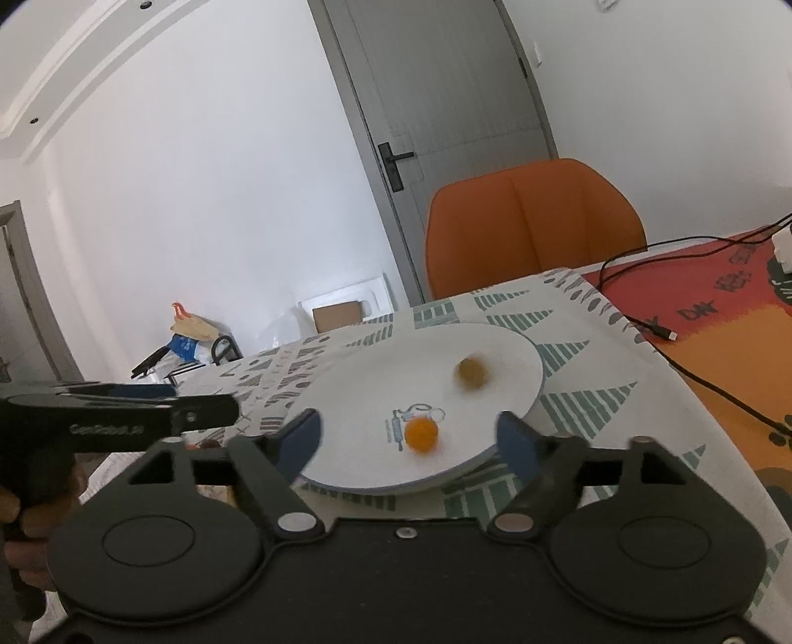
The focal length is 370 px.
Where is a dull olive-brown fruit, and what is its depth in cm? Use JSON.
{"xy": [470, 372], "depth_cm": 30.1}
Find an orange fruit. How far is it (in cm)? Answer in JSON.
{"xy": [421, 435], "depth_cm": 25.0}
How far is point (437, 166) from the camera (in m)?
1.573
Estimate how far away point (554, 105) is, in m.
1.321
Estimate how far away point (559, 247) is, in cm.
73.9
